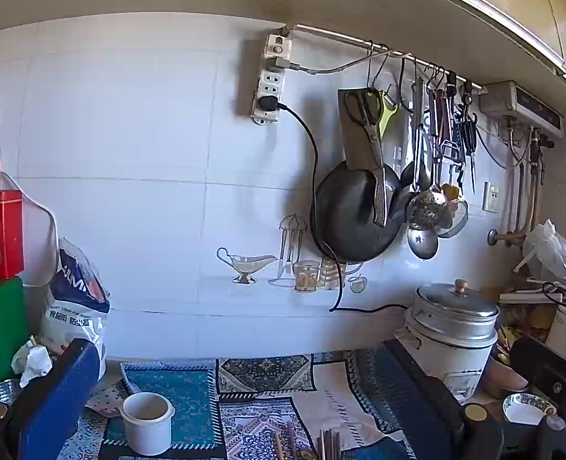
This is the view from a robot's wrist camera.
How far away does the surface at <260, 298> sit from the point where this was shot? Reply in plain English.
Approximately 74.5 cm.

How far away does the surface at <336, 9> sit from the point where this was shot? Reply in plain English.
Approximately 55.5 cm.

How far away does the surface at <388, 455> sit from the point where this was shot? Reply in plain English.
Approximately 52.4 cm.

